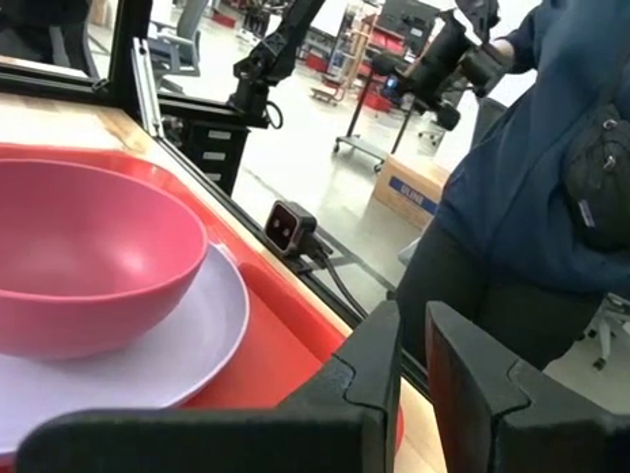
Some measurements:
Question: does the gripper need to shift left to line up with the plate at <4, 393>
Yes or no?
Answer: Yes

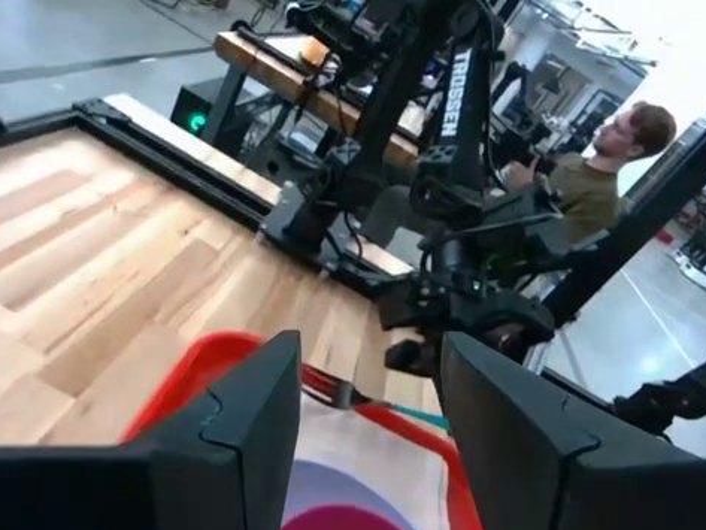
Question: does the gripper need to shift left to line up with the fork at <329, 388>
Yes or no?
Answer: Yes

